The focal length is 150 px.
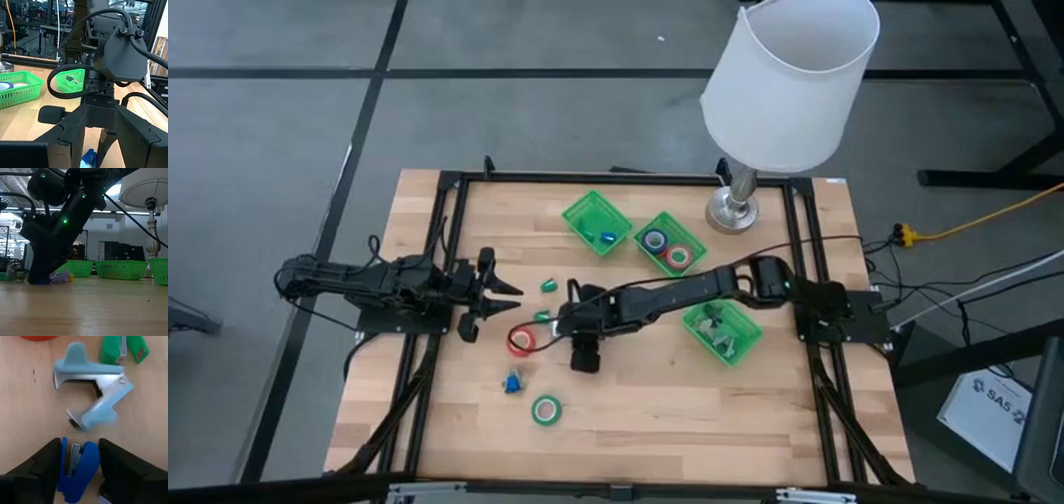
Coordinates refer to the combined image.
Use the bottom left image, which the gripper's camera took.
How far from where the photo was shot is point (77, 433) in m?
0.108

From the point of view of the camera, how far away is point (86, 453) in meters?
0.093

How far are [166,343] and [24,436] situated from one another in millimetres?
130

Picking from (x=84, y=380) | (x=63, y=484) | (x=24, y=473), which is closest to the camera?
(x=24, y=473)

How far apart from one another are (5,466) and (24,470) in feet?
0.168

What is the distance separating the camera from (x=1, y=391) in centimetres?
10.7

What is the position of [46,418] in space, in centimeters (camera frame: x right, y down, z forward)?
(-2.7, -0.1, 10.7)

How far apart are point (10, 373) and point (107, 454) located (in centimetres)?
9.1

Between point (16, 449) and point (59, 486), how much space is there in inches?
1.55

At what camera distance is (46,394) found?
0.110m

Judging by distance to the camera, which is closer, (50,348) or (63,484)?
(63,484)

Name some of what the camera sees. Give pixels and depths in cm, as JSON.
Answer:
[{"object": "pale remover", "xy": [93, 412], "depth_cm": 9.3}, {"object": "blue stapler", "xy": [79, 469], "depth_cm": 9.0}]

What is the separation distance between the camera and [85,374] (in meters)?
0.098

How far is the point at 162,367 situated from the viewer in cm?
12.2

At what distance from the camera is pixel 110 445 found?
3.65 inches

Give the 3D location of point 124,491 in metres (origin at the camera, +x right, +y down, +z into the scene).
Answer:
(0.019, 0.033, 0.072)

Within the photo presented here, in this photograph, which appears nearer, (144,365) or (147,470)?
(147,470)

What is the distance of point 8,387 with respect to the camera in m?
0.108
